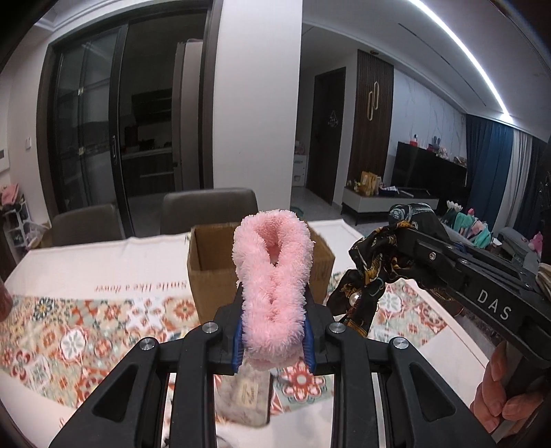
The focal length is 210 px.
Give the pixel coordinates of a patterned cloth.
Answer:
(69,331)

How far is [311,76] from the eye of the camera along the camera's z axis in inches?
116.69

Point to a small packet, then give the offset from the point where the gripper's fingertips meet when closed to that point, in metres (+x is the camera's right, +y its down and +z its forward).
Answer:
[248, 389], offset (-0.037, 0.198, 0.123)

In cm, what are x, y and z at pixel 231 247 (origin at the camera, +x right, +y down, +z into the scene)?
(-8.8, 2.8, 44.1)

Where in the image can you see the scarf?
[372, 276]

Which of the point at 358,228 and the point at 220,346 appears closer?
the point at 220,346

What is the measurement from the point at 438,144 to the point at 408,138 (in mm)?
978

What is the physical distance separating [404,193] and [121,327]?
3358mm

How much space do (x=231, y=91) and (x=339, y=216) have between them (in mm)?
2130

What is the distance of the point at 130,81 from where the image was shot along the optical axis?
215.9 cm

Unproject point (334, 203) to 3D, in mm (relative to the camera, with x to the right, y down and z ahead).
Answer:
(906, -459, 3037)

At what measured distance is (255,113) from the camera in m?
1.284

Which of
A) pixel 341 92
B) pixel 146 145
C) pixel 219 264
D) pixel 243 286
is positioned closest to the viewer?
pixel 243 286

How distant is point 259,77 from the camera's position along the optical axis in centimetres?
115.7

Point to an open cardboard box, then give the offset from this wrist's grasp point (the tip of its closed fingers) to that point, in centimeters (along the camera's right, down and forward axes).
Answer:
[210,272], offset (-8.8, 1.9, 15.6)

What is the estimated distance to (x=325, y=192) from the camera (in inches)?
128.57

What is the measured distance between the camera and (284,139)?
1.434 meters

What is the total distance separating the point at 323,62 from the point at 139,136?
3.318 meters

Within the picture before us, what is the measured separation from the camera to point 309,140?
137.74 inches

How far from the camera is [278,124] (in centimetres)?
136.6

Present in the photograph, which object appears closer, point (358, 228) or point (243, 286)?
point (243, 286)
